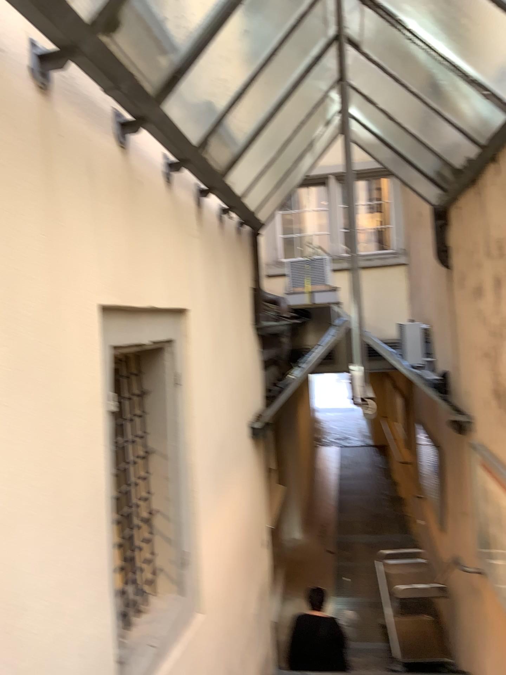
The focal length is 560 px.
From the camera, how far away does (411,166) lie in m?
4.29

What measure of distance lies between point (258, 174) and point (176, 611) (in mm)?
2843

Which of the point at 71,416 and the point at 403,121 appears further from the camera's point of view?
the point at 403,121

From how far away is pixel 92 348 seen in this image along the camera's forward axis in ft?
6.35

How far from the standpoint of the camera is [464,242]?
13.8 feet

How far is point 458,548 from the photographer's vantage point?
15.0ft

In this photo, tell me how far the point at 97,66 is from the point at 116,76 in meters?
0.10

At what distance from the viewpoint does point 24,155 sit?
1.57 m

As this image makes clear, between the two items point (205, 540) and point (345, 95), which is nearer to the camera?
point (205, 540)

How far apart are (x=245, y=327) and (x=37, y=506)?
3236 millimetres

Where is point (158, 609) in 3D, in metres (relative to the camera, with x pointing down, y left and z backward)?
(1.36, 0.48, -2.81)

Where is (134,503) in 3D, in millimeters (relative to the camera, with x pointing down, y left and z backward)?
(848, 604, -2836)

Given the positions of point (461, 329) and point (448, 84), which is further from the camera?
point (461, 329)

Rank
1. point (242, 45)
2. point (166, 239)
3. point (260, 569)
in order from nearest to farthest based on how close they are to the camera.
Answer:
point (242, 45) < point (166, 239) < point (260, 569)

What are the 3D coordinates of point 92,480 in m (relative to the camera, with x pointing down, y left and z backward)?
(0.48, 0.54, -1.89)

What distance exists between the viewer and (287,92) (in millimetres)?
3268

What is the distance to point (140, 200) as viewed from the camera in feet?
8.07

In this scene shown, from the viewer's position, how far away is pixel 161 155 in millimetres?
2729

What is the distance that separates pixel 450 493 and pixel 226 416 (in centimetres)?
212

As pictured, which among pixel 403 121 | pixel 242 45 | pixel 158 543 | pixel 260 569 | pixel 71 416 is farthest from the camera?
pixel 260 569

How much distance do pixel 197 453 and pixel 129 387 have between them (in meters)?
0.63

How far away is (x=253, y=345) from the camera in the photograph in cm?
498

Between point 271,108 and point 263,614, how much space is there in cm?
416
